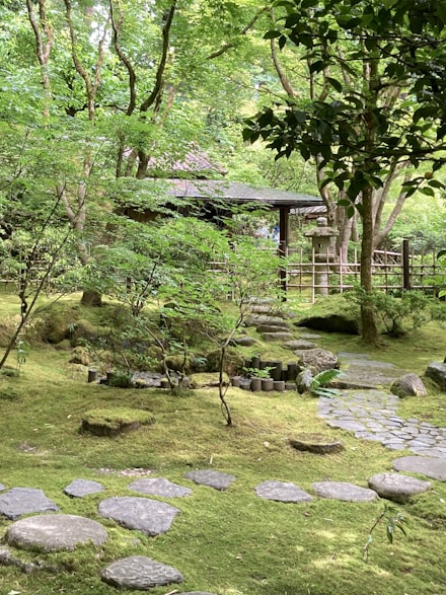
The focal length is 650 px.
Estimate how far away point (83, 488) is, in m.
5.070
